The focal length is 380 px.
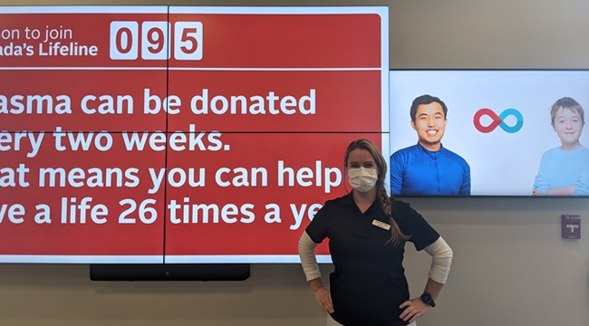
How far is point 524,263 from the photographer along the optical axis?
87.0 inches

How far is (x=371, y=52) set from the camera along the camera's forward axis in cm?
215

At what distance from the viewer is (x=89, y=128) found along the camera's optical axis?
6.98 feet

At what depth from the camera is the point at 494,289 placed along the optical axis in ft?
7.25

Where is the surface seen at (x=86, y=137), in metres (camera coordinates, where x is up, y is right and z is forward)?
(0.15, -1.17, 2.12)

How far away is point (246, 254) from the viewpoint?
2.10 metres

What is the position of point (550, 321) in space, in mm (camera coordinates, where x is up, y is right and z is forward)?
(-929, 1495, 2203)

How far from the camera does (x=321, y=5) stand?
2.28 metres

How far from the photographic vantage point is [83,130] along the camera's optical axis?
212cm

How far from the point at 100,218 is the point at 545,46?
110 inches

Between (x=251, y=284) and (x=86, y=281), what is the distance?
96 cm

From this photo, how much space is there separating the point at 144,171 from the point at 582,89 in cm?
258

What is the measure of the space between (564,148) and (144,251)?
2470 mm

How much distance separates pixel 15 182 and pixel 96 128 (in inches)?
21.1

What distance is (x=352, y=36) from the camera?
7.10ft

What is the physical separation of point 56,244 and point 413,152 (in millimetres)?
2074

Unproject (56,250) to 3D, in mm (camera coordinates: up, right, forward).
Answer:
(-482, -1312, 2080)

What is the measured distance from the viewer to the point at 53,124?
2.13 metres
